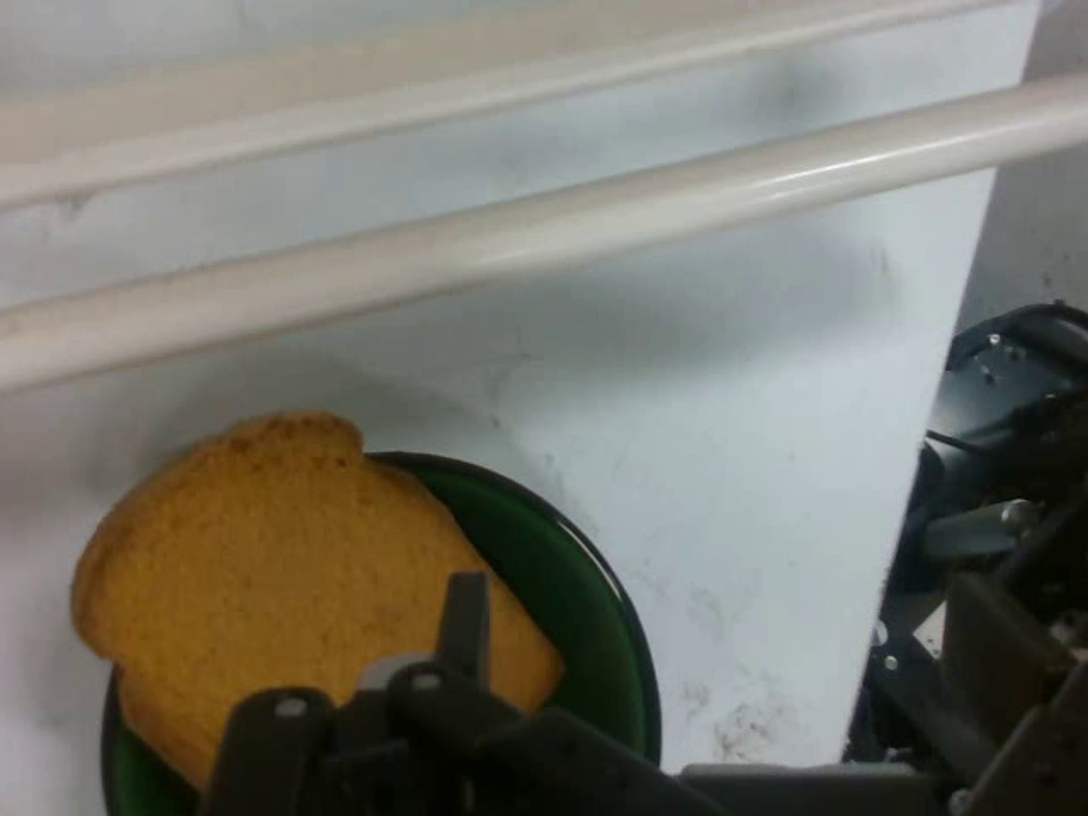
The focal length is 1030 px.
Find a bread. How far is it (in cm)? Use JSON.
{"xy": [277, 560], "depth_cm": 27.7}
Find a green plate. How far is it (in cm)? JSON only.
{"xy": [575, 599], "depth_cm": 31.9}
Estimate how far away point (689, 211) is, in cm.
27.3
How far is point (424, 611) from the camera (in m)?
0.283
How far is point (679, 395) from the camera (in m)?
0.386
